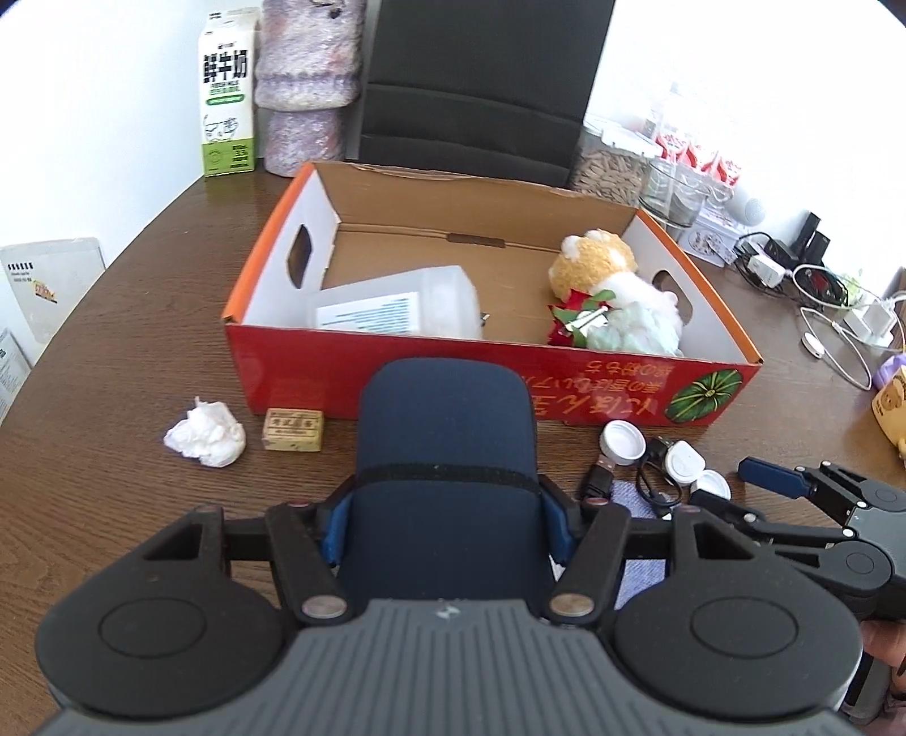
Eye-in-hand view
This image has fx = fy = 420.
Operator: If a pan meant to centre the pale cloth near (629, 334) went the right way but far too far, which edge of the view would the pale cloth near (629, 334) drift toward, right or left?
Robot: Left
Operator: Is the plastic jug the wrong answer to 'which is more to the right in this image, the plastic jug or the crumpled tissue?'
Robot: No
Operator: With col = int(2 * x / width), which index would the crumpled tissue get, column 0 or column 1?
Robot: Column 0
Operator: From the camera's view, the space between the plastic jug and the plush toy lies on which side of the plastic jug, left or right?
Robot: Right
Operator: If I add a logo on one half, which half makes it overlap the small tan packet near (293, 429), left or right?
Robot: Left
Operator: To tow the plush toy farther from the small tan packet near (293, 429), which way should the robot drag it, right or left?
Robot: Right
